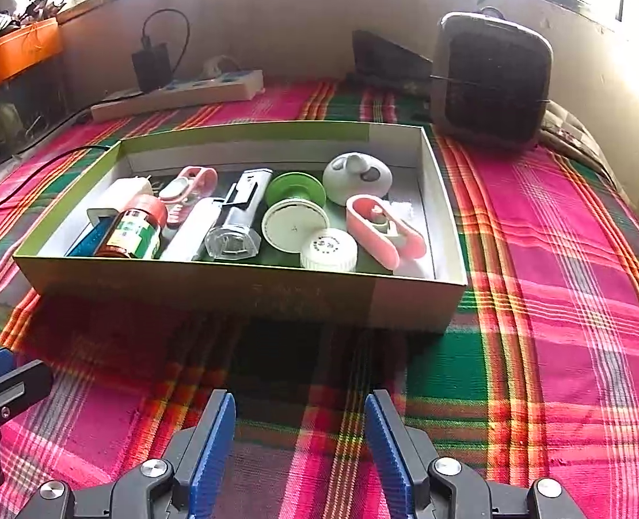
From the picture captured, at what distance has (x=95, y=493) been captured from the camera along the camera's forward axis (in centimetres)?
5.8

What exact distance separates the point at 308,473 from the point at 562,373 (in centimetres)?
12.9

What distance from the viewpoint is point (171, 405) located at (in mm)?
129

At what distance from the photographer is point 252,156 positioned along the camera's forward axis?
0.260 metres

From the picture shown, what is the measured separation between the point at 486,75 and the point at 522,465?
31.0 cm

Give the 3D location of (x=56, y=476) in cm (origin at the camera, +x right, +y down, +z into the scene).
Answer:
(-11.3, 8.9, 9.9)

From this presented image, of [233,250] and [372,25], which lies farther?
[372,25]

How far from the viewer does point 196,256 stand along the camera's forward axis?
0.188 metres

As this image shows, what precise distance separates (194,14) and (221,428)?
0.576 meters

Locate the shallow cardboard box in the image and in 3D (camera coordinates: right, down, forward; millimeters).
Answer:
(242,293), at (-34, 15, 151)

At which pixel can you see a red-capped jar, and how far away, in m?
(135, 230), 0.167 m

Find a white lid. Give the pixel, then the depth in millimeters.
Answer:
(329,250), 167 millimeters

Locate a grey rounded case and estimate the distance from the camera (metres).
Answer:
[357,175], 0.215 metres

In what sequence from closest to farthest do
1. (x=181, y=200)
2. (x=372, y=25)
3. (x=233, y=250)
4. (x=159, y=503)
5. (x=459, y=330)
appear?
(x=159, y=503) → (x=459, y=330) → (x=233, y=250) → (x=181, y=200) → (x=372, y=25)

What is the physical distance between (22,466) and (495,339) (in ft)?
0.773

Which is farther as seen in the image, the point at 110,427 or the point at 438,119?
the point at 438,119

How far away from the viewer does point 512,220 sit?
0.742 ft

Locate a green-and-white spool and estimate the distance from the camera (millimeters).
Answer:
(296, 207), 171 millimeters

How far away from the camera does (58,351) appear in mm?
146

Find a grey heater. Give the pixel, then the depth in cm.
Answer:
[492, 77], 27.0 cm

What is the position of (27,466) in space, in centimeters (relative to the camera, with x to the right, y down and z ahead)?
(-13.3, 8.9, 9.8)

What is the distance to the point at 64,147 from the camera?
14.91 inches

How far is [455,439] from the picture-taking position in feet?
0.388
